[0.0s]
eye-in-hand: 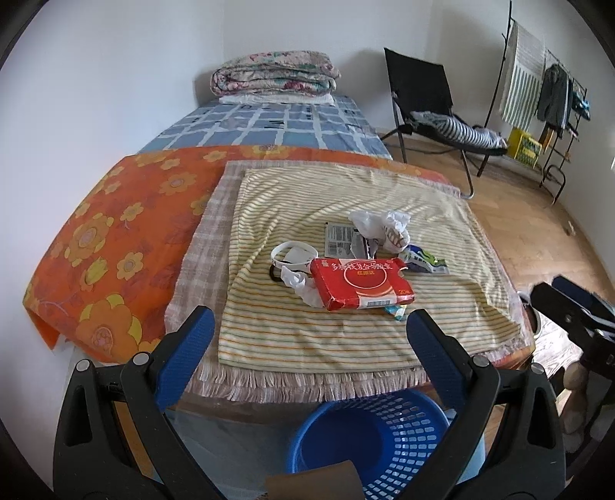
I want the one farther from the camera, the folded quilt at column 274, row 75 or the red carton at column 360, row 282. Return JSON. {"answer": "folded quilt"}
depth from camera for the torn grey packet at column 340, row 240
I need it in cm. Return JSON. {"answer_cm": 40.7}
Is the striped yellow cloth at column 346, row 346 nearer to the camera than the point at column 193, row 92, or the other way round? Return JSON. {"answer": "striped yellow cloth at column 346, row 346"}
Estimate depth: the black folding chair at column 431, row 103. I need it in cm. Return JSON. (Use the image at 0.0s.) {"answer_cm": 129.3}
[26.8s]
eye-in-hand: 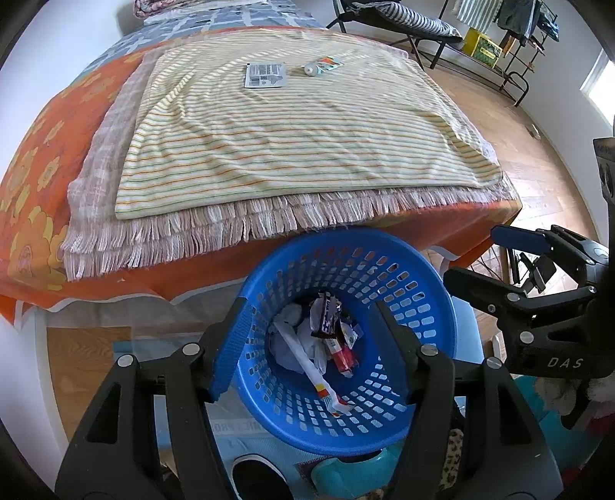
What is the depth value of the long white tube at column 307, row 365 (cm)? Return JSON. {"answer_cm": 33.7}
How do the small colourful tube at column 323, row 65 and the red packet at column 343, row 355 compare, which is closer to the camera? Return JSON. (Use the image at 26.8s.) {"answer": "small colourful tube"}
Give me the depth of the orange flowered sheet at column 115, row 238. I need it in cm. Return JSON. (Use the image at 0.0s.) {"answer_cm": 38.5}
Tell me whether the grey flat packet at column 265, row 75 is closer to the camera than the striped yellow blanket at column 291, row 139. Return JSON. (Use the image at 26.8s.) {"answer": false}
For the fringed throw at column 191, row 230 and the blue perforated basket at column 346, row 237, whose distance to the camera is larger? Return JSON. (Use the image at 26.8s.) {"answer": "blue perforated basket"}
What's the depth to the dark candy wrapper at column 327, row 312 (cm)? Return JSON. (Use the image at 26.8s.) {"answer_cm": 38.3}
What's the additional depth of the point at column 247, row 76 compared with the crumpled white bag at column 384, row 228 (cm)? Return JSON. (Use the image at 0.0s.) {"answer_cm": 71.0}
